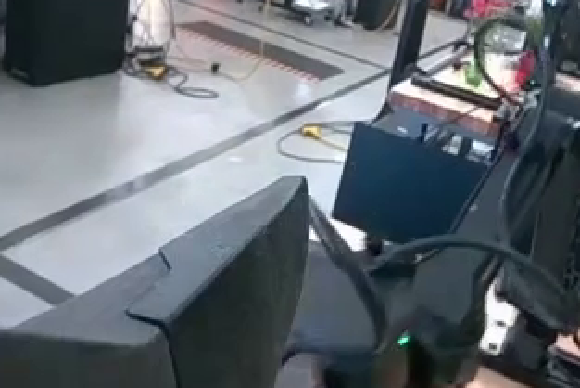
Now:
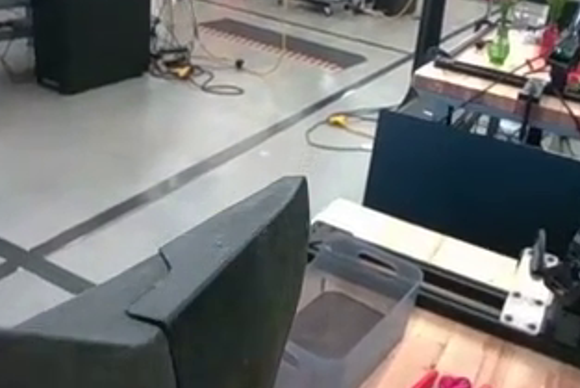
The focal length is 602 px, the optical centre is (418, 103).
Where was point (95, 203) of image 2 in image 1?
[57, 199]
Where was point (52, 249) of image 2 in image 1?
[9, 244]
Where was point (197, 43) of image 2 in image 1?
[173, 44]
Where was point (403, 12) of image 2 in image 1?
[382, 26]
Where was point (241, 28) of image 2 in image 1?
[220, 32]
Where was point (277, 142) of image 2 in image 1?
[248, 148]
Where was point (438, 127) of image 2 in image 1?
[411, 144]
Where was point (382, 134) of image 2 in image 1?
[355, 147]
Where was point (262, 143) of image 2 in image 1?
[233, 149]
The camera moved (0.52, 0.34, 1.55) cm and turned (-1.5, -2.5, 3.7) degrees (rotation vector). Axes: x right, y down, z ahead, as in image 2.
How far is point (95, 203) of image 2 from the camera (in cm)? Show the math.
Match in image 1: (57, 199)
Lens distortion: small
Corrected for the turn = (57, 199) rotated by (1.5, 2.5, -3.7) degrees = (99, 202)
Disparity in x = 99 - 95 = 4 px, too small to triangulate
Depth by eye ≈ 244.1 cm
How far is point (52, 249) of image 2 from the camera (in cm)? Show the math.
Match in image 1: (9, 244)
Lens distortion: too large to triangulate
Depth by eye ≈ 212.4 cm
